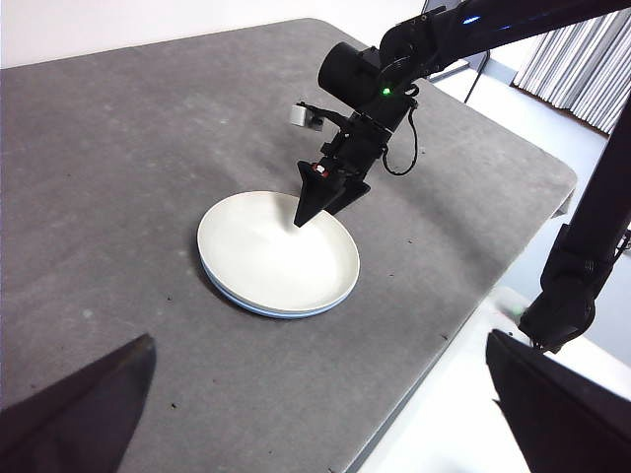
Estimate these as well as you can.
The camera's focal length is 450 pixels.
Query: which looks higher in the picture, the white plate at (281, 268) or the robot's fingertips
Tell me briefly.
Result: In the picture, the white plate at (281, 268) appears higher than the robot's fingertips.
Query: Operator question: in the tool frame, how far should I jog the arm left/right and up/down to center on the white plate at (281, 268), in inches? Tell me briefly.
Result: Go 2.1 in to the left and 6.3 in down.
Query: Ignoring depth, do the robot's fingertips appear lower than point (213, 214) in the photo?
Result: Yes.
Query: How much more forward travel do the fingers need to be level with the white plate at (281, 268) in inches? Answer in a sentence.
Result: The approach depth from the fingertips to the white plate at (281, 268) is about 15.9 in.
